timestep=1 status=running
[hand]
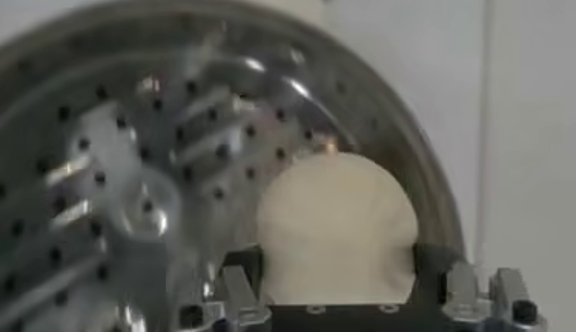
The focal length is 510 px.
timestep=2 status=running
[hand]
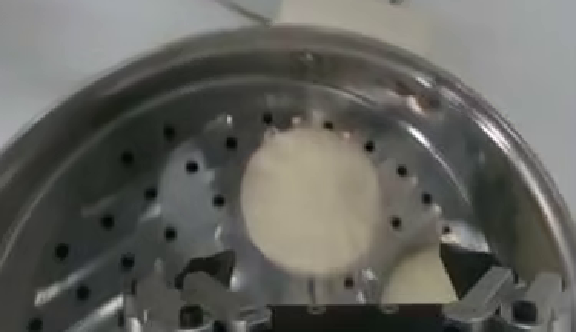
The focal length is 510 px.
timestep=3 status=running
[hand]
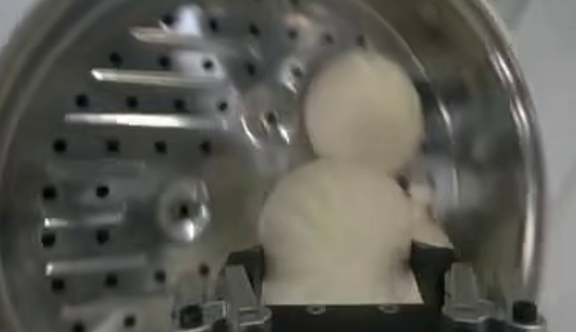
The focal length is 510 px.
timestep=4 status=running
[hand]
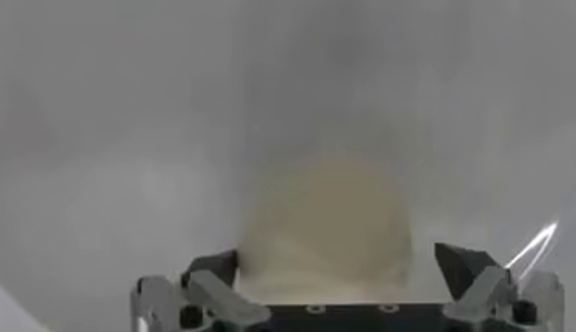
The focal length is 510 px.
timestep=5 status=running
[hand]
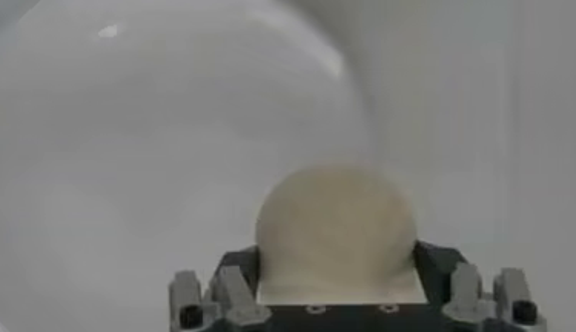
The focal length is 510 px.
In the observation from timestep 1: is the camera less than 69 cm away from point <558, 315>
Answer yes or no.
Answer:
Yes
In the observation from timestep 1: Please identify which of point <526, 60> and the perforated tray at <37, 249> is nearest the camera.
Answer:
The nearer one is the perforated tray at <37, 249>.
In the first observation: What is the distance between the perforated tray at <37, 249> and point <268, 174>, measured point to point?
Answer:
My estimate is 14.0 cm.
